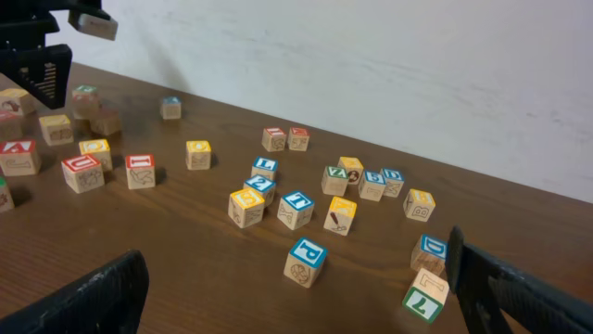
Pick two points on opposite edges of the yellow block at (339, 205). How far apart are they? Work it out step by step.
Real span ≈ 3.1 cm
Edges: (331, 202), (355, 211)
Apparent span = sqrt((355 - 331)^2 + (211 - 202)^2) = 26 px
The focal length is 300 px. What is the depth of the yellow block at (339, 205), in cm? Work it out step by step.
Distance = focal length * real span / apparent span = 300 * 3.1 / 26 = 35.8 cm
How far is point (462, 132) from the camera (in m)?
0.570
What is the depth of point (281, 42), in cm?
56.7
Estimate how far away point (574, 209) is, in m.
0.549
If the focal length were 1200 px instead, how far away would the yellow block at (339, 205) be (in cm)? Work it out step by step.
Distance = focal length * real span / apparent span = 1200 * 3.1 / 26 = 143.1 cm
